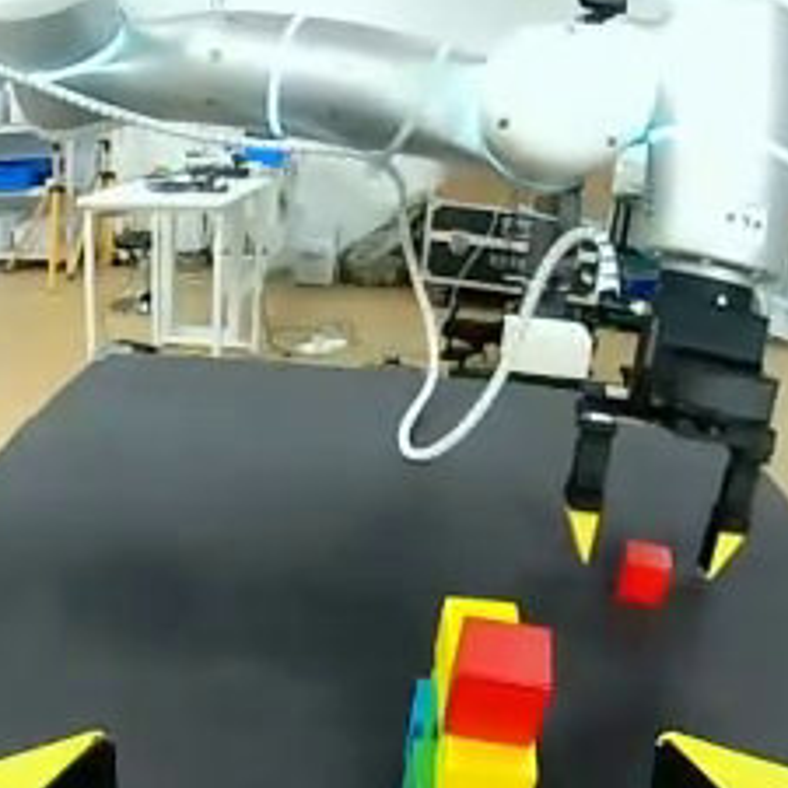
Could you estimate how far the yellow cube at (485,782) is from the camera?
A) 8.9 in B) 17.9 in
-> A
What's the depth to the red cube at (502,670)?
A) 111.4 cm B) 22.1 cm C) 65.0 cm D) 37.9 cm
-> B
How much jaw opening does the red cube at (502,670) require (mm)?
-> 30 mm.
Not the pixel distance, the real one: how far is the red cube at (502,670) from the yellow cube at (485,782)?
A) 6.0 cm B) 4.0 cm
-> B
